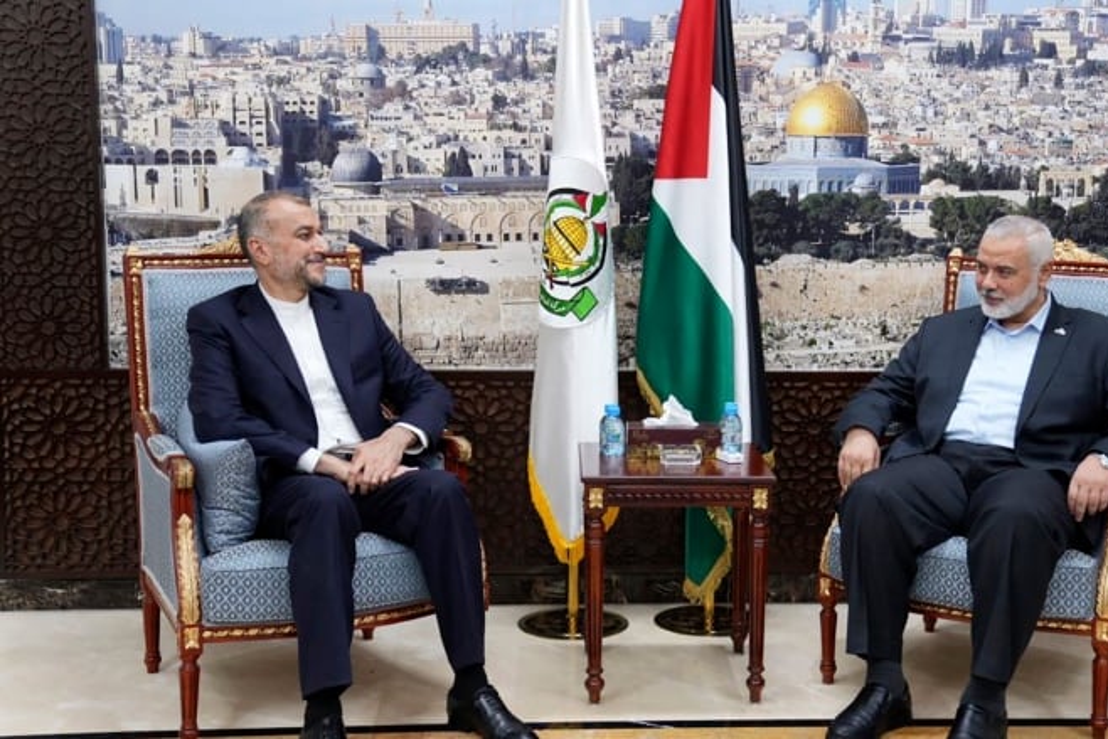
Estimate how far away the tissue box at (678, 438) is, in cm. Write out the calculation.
Edge pixels: (627, 439), (719, 442)
Actual span: about 23.3 cm
Span in the image = sqrt((719 - 627)^2 + (442 - 439)^2) = 92 px
Focal length: about 1470 px
Depth = focal length * actual span / span in the image = 1470 * 23.3 / 92 = 372.3 cm
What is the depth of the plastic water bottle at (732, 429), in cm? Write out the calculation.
Edge pixels: (731, 401), (731, 456)
Actual span: about 13.9 cm
Span in the image = 456 - 401 = 55 px
Depth = focal length * actual span / span in the image = 1470 * 13.9 / 55 = 371.5 cm
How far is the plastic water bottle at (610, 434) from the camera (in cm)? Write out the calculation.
Edge pixels: (612, 402), (612, 458)
Actual span: about 14.2 cm
Span in the image = 458 - 402 = 56 px
Depth = focal length * actual span / span in the image = 1470 * 14.2 / 56 = 372.8 cm
